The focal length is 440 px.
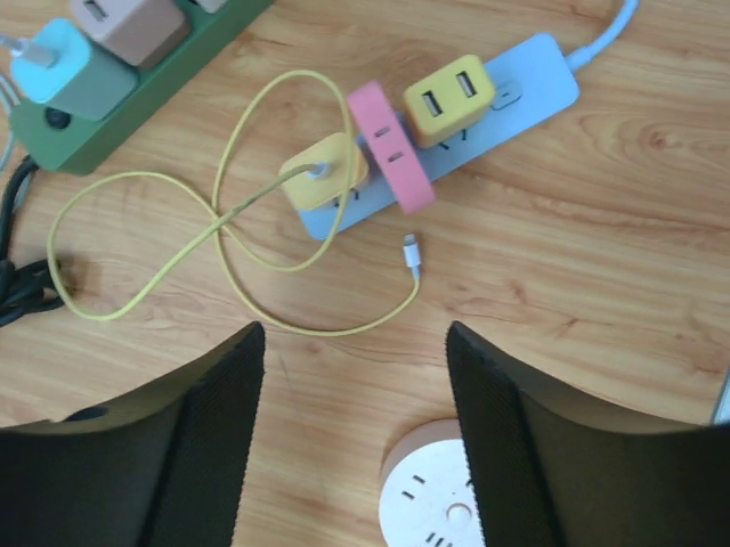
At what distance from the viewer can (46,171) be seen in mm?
303

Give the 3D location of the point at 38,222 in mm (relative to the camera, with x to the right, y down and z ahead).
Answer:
(-227, -34, 308)

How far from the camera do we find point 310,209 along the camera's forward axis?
0.728ft

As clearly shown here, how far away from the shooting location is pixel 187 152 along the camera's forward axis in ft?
0.963

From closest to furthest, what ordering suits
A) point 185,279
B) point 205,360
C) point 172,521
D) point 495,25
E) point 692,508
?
point 692,508
point 172,521
point 205,360
point 495,25
point 185,279

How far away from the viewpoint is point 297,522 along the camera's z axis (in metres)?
0.316

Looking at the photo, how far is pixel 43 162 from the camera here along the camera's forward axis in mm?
273

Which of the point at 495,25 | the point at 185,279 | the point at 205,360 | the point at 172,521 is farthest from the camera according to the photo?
the point at 185,279

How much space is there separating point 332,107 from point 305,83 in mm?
23

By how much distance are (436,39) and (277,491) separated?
0.323 m

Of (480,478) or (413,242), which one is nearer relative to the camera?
(480,478)

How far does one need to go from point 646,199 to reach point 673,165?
0.083 ft

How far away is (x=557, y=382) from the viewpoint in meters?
0.091

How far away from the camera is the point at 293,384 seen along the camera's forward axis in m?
0.305

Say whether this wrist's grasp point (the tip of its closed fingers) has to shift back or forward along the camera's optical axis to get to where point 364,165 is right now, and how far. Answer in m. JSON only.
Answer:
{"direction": "forward", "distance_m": 0.066}

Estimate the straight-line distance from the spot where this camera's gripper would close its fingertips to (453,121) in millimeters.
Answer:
118

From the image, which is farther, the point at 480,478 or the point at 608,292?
the point at 608,292

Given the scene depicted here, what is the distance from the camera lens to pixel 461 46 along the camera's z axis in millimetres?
271

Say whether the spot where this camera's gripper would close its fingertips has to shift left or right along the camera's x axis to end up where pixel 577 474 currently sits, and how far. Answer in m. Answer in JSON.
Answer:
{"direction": "right", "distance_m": 0.031}

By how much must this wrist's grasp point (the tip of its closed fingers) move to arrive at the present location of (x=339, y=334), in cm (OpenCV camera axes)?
(-1.3, 2.2, 14.7)

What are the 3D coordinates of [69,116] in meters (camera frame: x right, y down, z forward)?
(-0.178, -0.095, 0.267)

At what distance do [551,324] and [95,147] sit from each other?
0.315 metres

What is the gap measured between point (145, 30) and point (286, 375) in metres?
0.221

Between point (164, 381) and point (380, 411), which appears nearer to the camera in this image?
point (164, 381)

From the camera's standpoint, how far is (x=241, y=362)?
0.117 m

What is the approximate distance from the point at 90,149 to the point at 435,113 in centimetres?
21.9

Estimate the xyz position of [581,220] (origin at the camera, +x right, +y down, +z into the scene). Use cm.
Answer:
(13.9, -3.2, 27.6)
